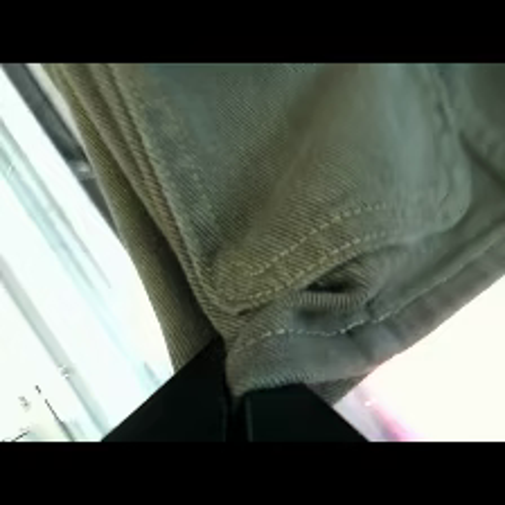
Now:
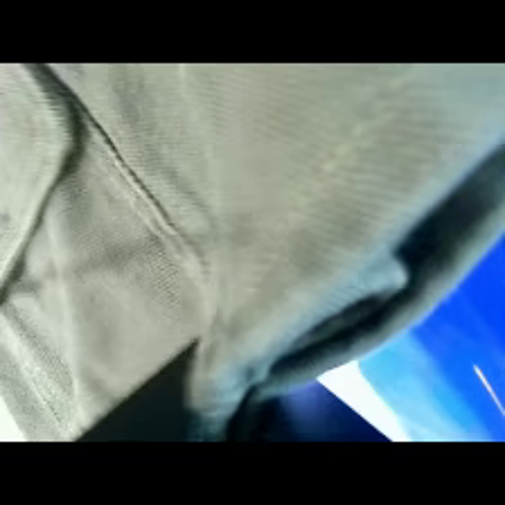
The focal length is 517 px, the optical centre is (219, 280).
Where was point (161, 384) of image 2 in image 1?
on the gripper
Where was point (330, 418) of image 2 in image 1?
on the gripper
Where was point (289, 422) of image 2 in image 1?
on the gripper
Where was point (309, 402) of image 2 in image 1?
on the gripper
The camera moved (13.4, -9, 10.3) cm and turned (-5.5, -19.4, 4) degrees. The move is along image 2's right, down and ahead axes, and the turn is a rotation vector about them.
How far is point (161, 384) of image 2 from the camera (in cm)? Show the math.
Same point in image 1: it moves with the camera, so can't triangulate
Depth by eye ~ 12.6 cm
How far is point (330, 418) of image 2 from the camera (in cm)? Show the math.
Same point in image 1: it moves with the camera, so can't triangulate
Depth by eye ~ 10.9 cm
